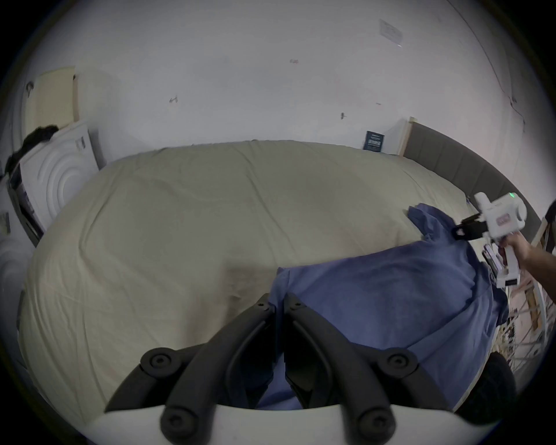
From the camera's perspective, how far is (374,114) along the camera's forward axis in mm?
788

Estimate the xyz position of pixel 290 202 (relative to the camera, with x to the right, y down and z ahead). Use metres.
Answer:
(0.024, -0.040, 0.323)

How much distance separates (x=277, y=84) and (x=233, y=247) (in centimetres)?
85.8

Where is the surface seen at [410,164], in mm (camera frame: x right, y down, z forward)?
(813, -364, 758)

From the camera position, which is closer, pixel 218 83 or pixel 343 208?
pixel 343 208

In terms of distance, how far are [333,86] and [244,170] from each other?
30.58 inches

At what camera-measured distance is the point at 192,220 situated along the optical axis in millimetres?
261

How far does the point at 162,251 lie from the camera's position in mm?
207

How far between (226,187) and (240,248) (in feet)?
0.554

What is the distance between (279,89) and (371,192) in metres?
0.706

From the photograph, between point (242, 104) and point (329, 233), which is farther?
point (242, 104)

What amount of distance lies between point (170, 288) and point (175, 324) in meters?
0.048

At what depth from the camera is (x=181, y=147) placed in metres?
0.558

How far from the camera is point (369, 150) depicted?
0.959 m

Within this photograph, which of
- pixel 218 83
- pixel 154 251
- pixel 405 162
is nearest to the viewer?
pixel 154 251

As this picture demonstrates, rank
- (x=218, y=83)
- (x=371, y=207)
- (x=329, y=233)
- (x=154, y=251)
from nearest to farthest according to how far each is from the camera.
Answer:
(x=154, y=251) < (x=329, y=233) < (x=371, y=207) < (x=218, y=83)

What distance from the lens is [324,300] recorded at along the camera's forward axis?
17.4cm

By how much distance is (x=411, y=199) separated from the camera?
41.5 cm

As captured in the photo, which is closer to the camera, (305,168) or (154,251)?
(154,251)

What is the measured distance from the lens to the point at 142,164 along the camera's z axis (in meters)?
0.428

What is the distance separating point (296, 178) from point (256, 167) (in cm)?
11.7

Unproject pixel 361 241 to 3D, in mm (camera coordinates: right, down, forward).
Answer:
(144, 33, 262)

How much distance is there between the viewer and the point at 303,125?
820 millimetres
